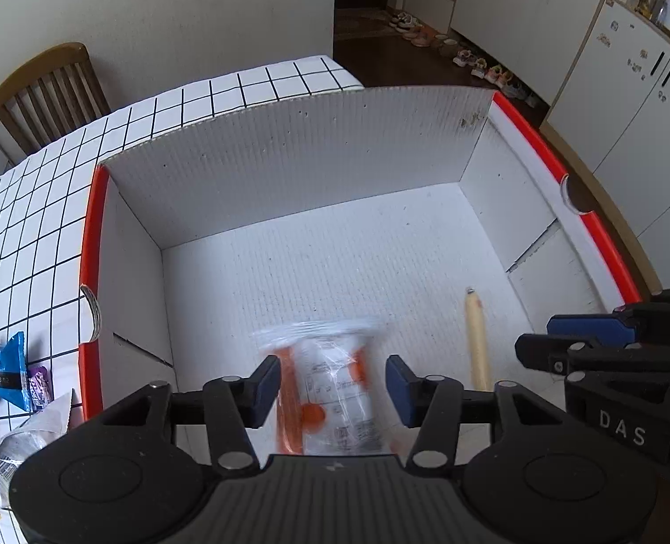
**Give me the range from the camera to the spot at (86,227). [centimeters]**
13.2 cm

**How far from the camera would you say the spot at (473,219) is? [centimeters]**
26.4 cm

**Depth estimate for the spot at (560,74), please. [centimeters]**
114.8 cm

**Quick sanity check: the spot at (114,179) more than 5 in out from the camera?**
yep

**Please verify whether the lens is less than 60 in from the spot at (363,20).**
nope

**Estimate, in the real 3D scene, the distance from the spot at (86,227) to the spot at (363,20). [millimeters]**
2664 mm

